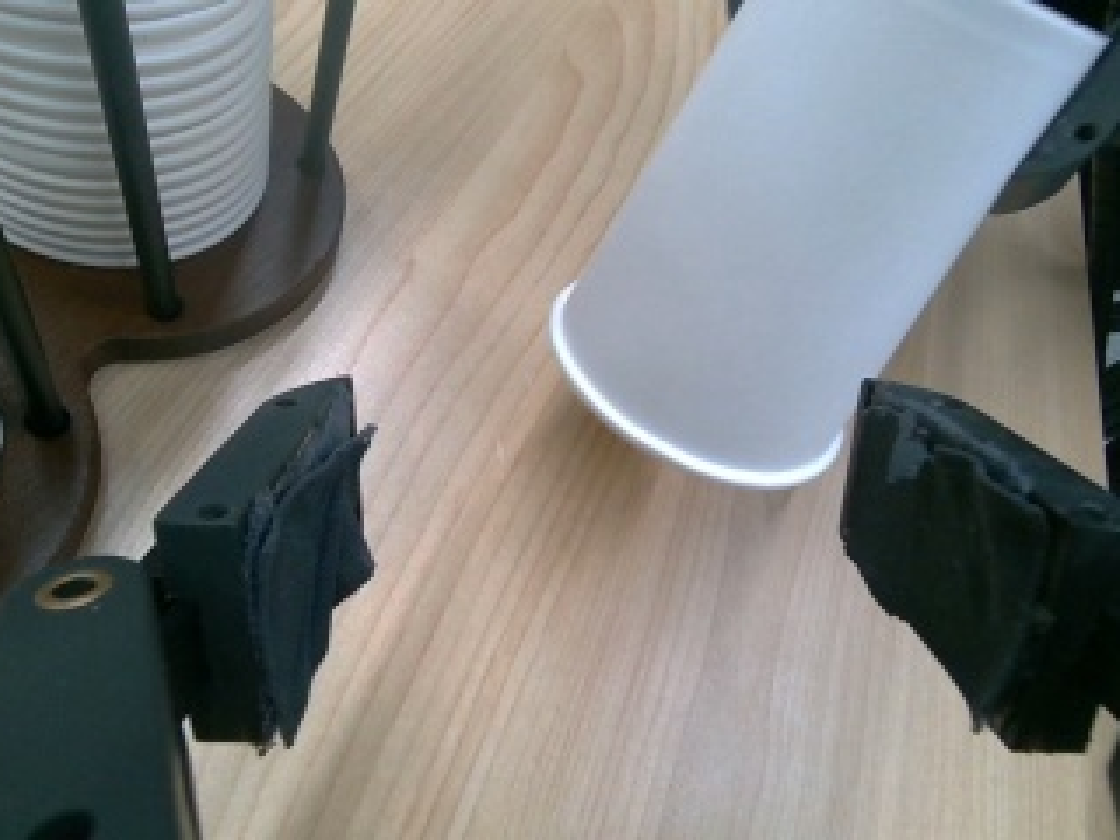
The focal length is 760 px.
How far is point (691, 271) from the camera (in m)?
0.146
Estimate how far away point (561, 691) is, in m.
0.177
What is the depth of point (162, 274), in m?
0.168
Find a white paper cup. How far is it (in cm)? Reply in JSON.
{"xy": [866, 113], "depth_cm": 12.5}
